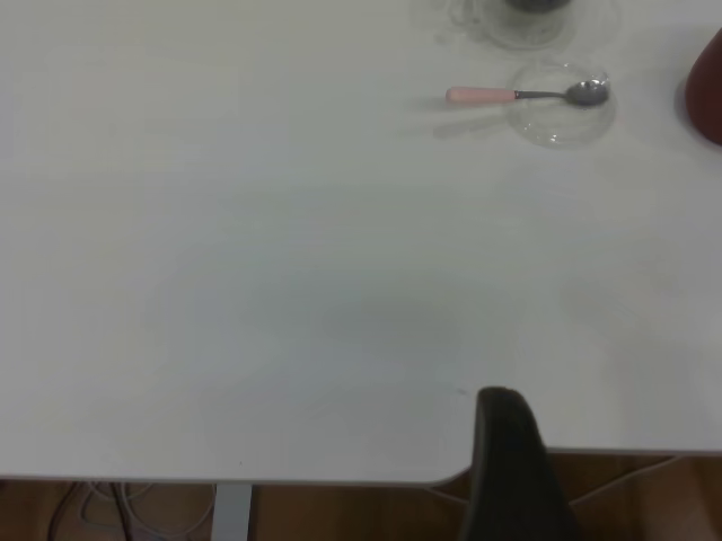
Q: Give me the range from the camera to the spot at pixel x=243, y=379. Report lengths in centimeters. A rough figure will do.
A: 48 centimeters
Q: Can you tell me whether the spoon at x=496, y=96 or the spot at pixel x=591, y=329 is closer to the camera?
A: The spot at pixel x=591, y=329
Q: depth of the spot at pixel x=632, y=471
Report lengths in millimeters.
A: 1263 millimeters
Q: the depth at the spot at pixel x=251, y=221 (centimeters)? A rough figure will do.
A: 53 centimeters
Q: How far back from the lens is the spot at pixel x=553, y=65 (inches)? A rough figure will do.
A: 23 inches
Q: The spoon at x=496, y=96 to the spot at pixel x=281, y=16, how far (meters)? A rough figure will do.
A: 0.21 meters
